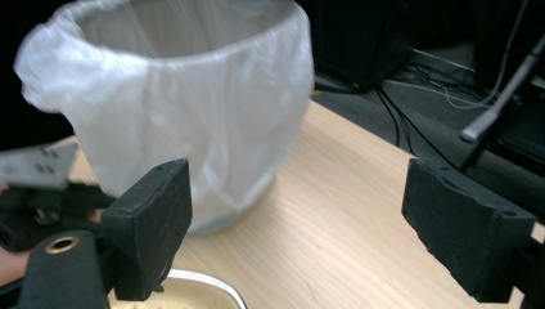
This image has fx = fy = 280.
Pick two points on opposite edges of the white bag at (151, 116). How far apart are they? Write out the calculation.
Actual size ≈ 20.5 cm
Endpoints: (64, 116), (303, 116)
Size in the image = 303 - 64 = 239 px
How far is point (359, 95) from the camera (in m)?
1.807
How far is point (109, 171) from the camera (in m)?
0.252
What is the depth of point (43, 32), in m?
0.224
